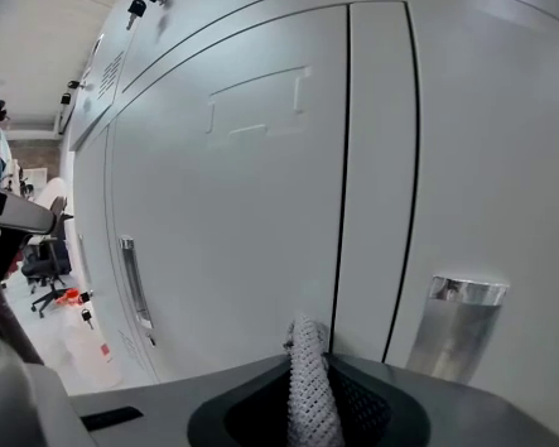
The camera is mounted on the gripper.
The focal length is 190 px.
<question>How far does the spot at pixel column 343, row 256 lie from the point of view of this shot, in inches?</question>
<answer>3.3 in</answer>
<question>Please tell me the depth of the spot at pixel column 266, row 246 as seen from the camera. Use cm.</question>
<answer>10.3 cm</answer>
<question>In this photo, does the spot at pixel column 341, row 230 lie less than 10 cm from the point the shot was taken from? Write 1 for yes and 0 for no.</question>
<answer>1</answer>
